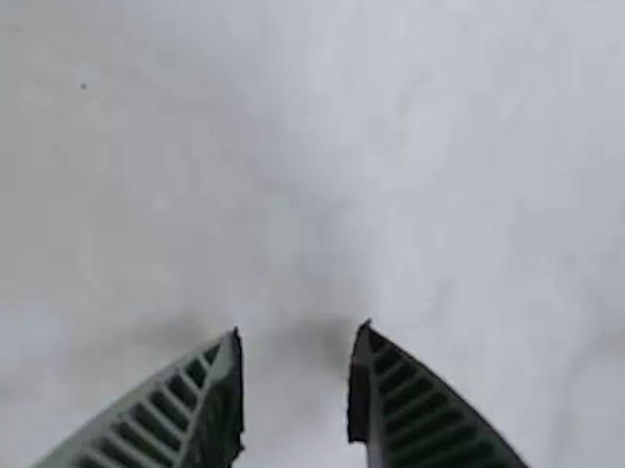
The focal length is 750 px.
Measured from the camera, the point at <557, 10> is 4.9 in away.
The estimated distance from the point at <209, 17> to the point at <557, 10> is 2.2 in.
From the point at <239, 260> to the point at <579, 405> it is 2.5 in.
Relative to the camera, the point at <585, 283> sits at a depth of 5.1 in.
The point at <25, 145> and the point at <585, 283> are 3.8 in apart.
